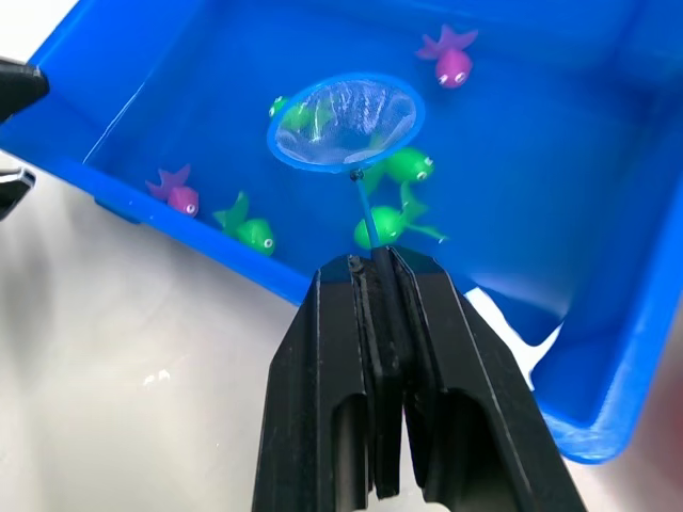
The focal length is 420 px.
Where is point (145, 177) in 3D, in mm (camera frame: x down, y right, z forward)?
(-46, -119, 252)

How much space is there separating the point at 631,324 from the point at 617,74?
14.1 cm

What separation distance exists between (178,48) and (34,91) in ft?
0.348

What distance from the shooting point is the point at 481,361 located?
6.0 cm

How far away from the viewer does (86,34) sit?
216 millimetres

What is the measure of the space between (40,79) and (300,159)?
11.5 centimetres

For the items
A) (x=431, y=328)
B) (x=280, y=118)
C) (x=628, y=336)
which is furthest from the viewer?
(x=280, y=118)

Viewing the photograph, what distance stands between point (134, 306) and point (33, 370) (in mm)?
72

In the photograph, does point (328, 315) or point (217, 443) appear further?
point (217, 443)

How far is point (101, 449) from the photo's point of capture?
0.221 m

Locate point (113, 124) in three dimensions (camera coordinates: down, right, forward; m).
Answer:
(-0.076, -0.135, 0.244)

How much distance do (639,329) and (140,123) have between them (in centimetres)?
26.9

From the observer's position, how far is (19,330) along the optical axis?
258 millimetres

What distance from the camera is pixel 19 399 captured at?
24.1cm

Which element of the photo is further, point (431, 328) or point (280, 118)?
point (280, 118)

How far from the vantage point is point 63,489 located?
217mm

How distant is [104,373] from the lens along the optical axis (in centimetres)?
23.6

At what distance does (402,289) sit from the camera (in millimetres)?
75

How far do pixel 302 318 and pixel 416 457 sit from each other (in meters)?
0.029

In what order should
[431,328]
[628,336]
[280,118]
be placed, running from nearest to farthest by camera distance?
[431,328]
[628,336]
[280,118]

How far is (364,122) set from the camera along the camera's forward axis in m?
0.193

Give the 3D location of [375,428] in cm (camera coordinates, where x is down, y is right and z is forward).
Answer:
(2.6, 0.5, 6.1)
